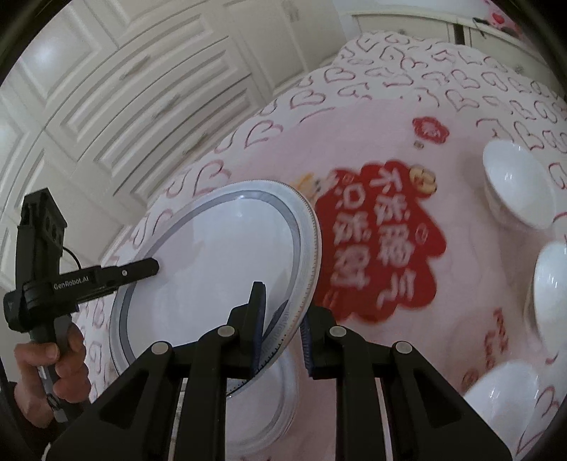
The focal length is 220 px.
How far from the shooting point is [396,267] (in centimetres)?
21.3

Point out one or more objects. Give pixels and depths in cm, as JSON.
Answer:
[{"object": "pink cloth", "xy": [372, 117], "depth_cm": 34.0}]

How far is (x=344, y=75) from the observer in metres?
0.47

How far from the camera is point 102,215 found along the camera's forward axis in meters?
0.69

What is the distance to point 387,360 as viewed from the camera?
2.48 inches

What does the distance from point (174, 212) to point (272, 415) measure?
15.87 inches

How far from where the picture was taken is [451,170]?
9.05 inches

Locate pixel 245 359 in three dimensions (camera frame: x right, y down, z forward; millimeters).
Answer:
(-12, 44, 66)

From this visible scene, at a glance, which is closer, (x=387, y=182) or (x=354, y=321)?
(x=354, y=321)

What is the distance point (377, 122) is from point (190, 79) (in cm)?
73.7

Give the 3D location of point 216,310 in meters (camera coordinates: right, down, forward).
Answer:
(-0.047, 0.058, 0.154)

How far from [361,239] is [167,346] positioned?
0.23m

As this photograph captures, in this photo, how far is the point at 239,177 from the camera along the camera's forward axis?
39.4 cm

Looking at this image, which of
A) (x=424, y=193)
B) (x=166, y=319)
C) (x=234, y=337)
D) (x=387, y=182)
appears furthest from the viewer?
(x=387, y=182)

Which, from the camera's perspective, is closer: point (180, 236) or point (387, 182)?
point (180, 236)

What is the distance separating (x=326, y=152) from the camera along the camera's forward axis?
1.104 ft

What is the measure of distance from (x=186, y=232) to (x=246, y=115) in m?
0.89

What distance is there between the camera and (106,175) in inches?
24.84
